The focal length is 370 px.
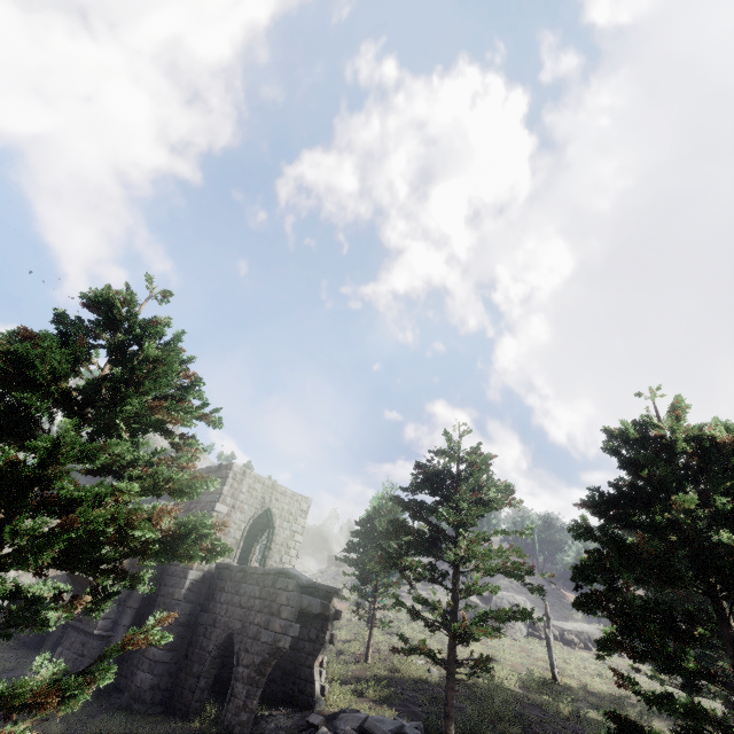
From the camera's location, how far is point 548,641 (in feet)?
80.9

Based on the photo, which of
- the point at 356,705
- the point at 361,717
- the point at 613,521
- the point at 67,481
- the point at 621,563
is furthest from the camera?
the point at 356,705

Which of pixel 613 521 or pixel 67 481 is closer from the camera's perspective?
pixel 67 481

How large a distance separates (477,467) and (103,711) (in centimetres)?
1655

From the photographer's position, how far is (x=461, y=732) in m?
12.9

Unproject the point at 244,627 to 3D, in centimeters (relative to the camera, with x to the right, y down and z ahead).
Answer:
(-471, 1007, 1416)

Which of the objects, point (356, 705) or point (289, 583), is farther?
point (356, 705)

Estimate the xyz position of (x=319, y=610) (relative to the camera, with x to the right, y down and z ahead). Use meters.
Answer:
(-1.99, 10.17, 15.31)

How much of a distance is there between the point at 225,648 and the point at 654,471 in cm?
1612

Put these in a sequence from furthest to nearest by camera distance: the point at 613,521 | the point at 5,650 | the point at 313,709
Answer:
the point at 5,650 → the point at 313,709 → the point at 613,521

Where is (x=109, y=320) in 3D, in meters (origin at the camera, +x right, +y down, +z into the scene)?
(-4.82, -0.87, 6.86)

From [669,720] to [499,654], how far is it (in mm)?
10604

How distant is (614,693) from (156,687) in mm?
26567

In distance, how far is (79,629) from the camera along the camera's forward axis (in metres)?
15.9

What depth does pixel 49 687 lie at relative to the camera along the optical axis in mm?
5016

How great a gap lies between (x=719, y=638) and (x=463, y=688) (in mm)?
15568

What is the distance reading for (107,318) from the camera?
6.90m

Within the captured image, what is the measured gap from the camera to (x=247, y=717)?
1214 centimetres

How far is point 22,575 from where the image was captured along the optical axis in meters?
13.8

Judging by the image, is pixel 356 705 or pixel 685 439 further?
pixel 356 705

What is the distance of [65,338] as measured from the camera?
21.7 ft

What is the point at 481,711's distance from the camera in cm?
1527

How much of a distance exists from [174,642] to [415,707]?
1055cm
